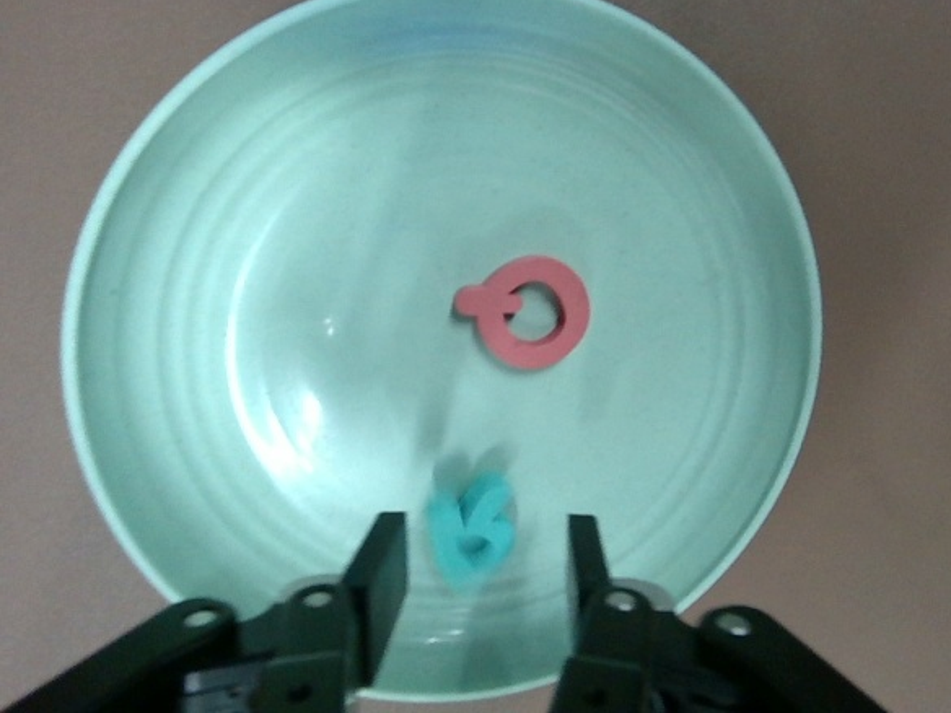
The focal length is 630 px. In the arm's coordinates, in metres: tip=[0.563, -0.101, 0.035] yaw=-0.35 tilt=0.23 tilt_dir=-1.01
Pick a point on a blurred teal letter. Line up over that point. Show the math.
Blurred teal letter: pixel (468, 526)
Where the gripper would land: (474, 509)
Gap right in the image ≈ -0.002 m
Gap up in the image ≈ -0.005 m
Image right, in the arm's axes = (cos(yaw), sin(yaw)) = (cos(-0.35), sin(-0.35)) = (0.939, -0.343)
Image up, in the arm's axes = (-sin(yaw), cos(yaw)) = (0.343, 0.939)
Move = gap right * image right + gap up * image up = -0.002 * (0.939, -0.343) + (-0.005) * (0.343, 0.939) = (-0.004, -0.004) m
Goal = tip + move = (0.563, -0.101) + (-0.004, -0.004) = (0.559, -0.105) m
Distance to move = sqrt((-0.004)^2 + (-0.004)^2) = 0.006 m
Lined up before the move (within 0.02 m)? 0.006 < 0.02, so yes
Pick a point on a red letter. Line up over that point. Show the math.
Red letter: pixel (531, 310)
Where the gripper would land: (474, 509)
Gap right in the image ≈ 0.019 m
Gap up in the image ≈ 0.060 m
Image right, in the arm's axes = (cos(yaw), sin(yaw)) = (cos(-0.35), sin(-0.35)) = (0.939, -0.343)
Image up, in the arm's axes = (-sin(yaw), cos(yaw)) = (0.343, 0.939)
Move = gap right * image right + gap up * image up = 0.019 * (0.939, -0.343) + 0.060 * (0.343, 0.939) = (0.038, 0.050) m
Goal = tip + move = (0.563, -0.101) + (0.038, 0.050) = (0.601, -0.051) m
Distance to move = sqrt(0.038^2 + 0.050^2) = 0.063 m
Lined up before the move (within 0.02 m)? 0.063 >= 0.02, so no
